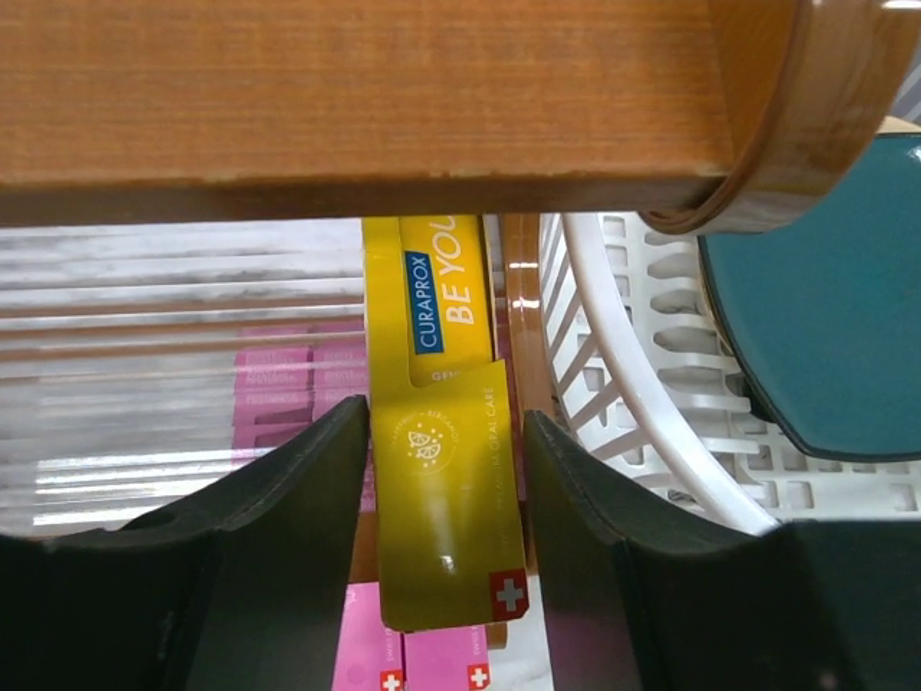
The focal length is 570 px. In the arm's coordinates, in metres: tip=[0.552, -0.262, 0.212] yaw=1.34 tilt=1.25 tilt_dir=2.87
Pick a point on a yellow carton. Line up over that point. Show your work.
Yellow carton: at (449, 533)
Where the gripper would land: (440, 423)
Offset right in the image: about 0.002 m
Offset up in the image: about -0.028 m
Image right, in the arm's axes = (cos(yaw), sin(yaw)) = (cos(1.34), sin(1.34)) = (0.229, 0.973)
Image up, in the arm's axes = (-sin(yaw), cos(yaw)) = (-0.973, 0.229)
Move = offset right * image right + offset up * image up = 0.002 * (0.229, 0.973) + (-0.028) * (-0.973, 0.229) = (0.028, -0.004) m
New position = tip + move = (0.552, -0.262) + (0.028, -0.004) = (0.580, -0.266) m
Length of the move = sqrt(0.028^2 + (-0.004)^2) = 0.028 m
Already lined up (within 0.02 m)? 0.028 >= 0.02, so no
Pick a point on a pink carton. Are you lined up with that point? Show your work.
Pink carton: at (446, 658)
Where the gripper would land: (440, 423)
Offset right in the image: about 0.012 m
Offset up in the image: about -0.072 m
Image right, in the arm's axes = (cos(yaw), sin(yaw)) = (cos(1.34), sin(1.34)) = (0.229, 0.973)
Image up, in the arm's axes = (-sin(yaw), cos(yaw)) = (-0.973, 0.229)
Move = offset right * image right + offset up * image up = 0.012 * (0.229, 0.973) + (-0.072) * (-0.973, 0.229) = (0.073, -0.005) m
New position = tip + move = (0.552, -0.262) + (0.073, -0.005) = (0.625, -0.267) m
Length of the move = sqrt(0.073^2 + (-0.005)^2) = 0.073 m
Lined up (within 0.02 m)? 0.073 >= 0.02, so no
